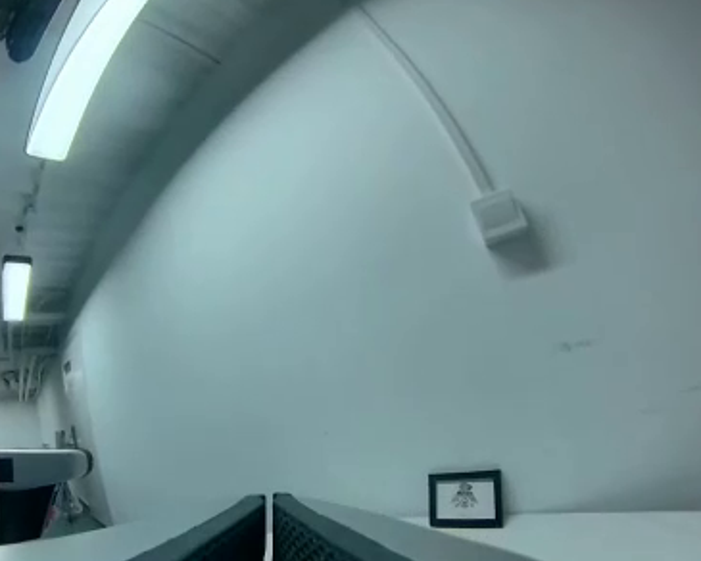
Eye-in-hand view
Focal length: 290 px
<question>What's the depth of the surface at (108,125) in this frame?</question>
<answer>roughly 1.135 metres</answer>
<question>Kindly provide the distance between the surface at (118,492) and the surface at (183,166).</question>
<answer>roughly 2.260 metres</answer>
<question>Determine whether the surface at (45,193) is positioned farther from the camera than the surface at (262,106). Reply YES or NO.</question>
<answer>YES</answer>
